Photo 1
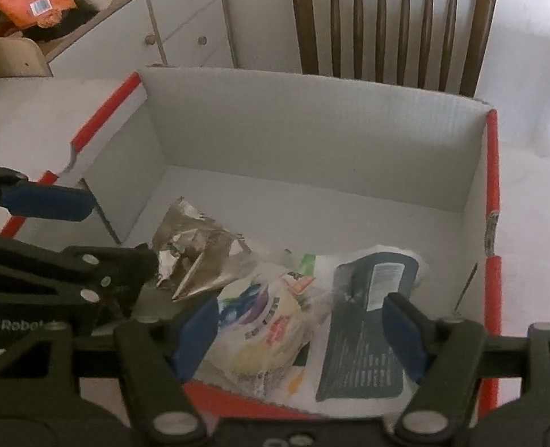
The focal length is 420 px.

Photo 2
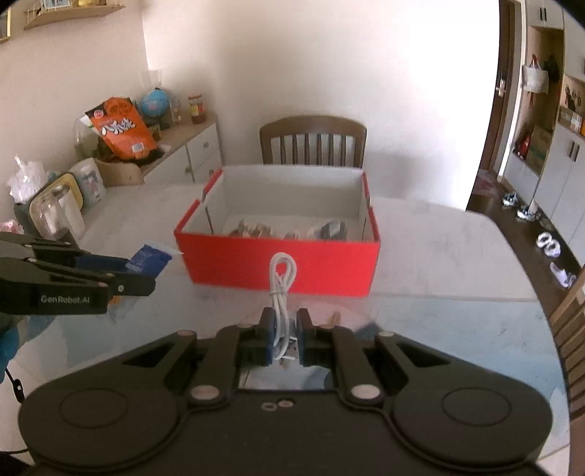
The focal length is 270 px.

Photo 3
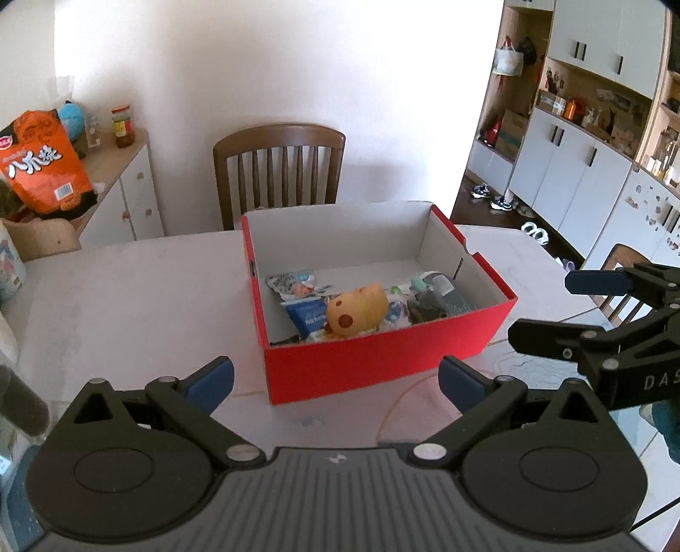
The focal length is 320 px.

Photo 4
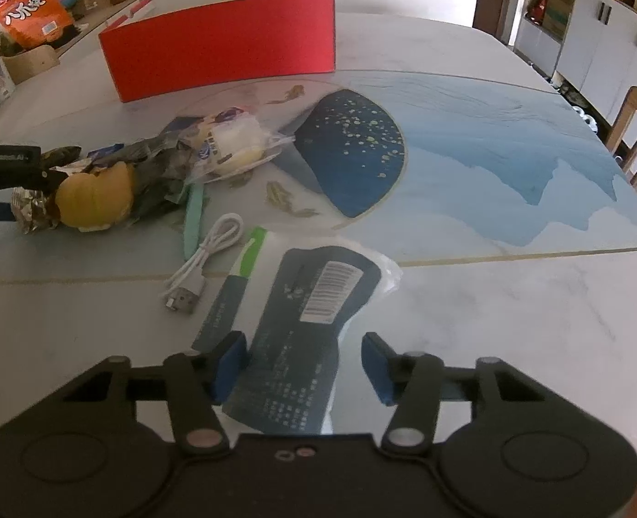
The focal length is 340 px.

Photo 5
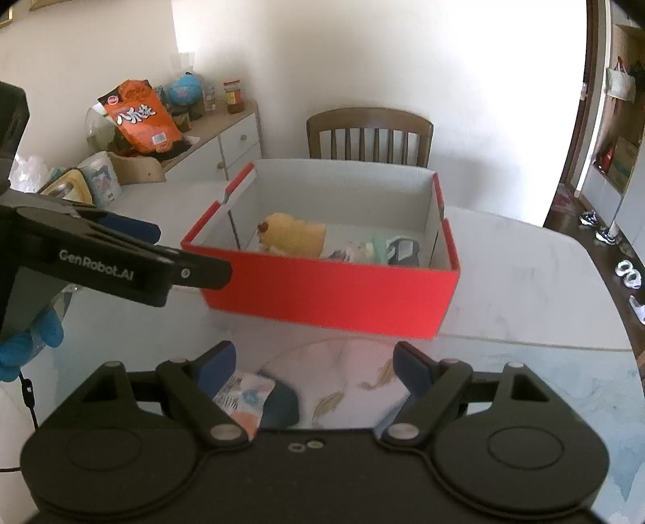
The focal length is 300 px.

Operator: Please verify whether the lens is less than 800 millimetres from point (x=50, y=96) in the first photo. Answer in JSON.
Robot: {"value": true}
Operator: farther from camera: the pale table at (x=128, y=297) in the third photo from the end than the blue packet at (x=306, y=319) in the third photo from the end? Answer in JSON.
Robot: {"value": true}
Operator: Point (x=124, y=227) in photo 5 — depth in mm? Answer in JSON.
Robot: {"value_mm": 191}
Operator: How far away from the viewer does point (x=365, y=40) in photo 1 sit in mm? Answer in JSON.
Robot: {"value_mm": 930}
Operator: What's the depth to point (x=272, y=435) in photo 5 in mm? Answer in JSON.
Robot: {"value_mm": 56}
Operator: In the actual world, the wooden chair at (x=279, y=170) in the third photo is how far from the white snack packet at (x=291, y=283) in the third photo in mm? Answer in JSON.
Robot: {"value_mm": 784}
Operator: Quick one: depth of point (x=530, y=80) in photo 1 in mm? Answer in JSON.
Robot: {"value_mm": 882}
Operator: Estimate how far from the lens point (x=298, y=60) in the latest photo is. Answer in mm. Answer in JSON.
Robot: {"value_mm": 906}
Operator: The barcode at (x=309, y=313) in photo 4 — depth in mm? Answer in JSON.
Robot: {"value_mm": 139}
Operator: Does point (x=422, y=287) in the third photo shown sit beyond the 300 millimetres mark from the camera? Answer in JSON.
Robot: {"value": true}
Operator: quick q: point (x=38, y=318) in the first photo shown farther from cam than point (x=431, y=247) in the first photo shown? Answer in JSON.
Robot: {"value": false}
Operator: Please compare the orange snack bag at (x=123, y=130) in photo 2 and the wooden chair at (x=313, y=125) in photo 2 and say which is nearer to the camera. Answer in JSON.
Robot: {"value": "orange snack bag"}
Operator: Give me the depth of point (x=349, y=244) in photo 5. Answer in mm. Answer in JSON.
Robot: {"value_mm": 446}
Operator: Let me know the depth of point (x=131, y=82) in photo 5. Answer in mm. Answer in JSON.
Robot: {"value_mm": 489}
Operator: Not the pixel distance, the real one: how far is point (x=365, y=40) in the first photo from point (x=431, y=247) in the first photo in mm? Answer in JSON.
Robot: {"value_mm": 777}
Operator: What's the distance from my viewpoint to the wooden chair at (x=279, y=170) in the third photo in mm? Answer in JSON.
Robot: {"value_mm": 1077}
